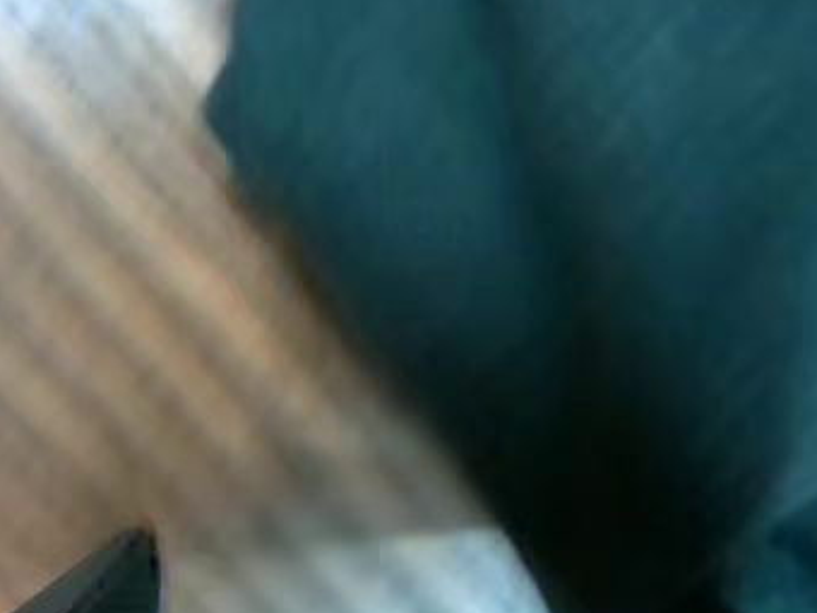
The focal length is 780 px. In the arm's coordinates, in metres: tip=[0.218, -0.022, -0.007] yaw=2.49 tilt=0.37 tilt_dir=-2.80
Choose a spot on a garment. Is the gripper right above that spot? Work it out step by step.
Garment: at (681, 121)
Spot straight below the gripper: (360, 538)
Gap right in the picture ~ 0.034 m
Gap up in the picture ~ 0.055 m
Picture right, in the arm's axes = (cos(yaw), sin(yaw)) = (cos(2.49), sin(2.49)) = (-0.795, 0.606)
Picture up, in the arm's axes = (-sin(yaw), cos(yaw)) = (-0.606, -0.795)
Move = gap right * picture right + gap up * picture up = 0.034 * (-0.795, 0.606) + 0.055 * (-0.606, -0.795) = (-0.060, -0.023) m
Target = tip + move = (0.218, -0.022) + (-0.060, -0.023) = (0.158, -0.045) m
Distance to move = sqrt((-0.060)**2 + (-0.023)**2) = 0.064 m
Lined up (within 0.02 m)? 0.064 >= 0.02, so no
